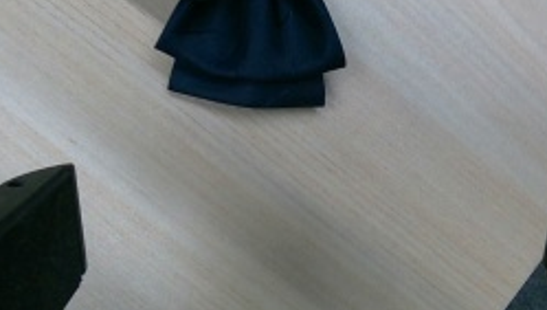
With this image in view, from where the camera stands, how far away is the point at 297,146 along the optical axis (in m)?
0.158

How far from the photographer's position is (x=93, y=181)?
15.3cm

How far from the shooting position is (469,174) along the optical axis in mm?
162

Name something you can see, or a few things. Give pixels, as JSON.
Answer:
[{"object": "bow tie", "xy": [251, 20]}]

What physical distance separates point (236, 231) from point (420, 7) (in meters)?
0.096

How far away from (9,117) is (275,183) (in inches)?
3.44

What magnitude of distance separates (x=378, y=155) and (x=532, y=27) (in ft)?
0.225

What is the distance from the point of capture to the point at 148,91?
153 mm

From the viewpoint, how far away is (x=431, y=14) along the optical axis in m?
0.159

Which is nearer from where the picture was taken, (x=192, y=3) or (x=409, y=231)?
(x=192, y=3)

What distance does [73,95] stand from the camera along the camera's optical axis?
15.1cm

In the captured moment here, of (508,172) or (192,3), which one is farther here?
(508,172)

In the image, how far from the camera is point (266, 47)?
0.473ft

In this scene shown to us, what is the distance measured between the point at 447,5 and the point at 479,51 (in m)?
0.019

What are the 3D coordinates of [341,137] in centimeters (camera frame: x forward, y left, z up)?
(15.8, -2.3, 0.6)

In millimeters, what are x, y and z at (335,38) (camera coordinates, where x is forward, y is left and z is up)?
(143, -18, 35)

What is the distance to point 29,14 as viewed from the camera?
0.489 feet
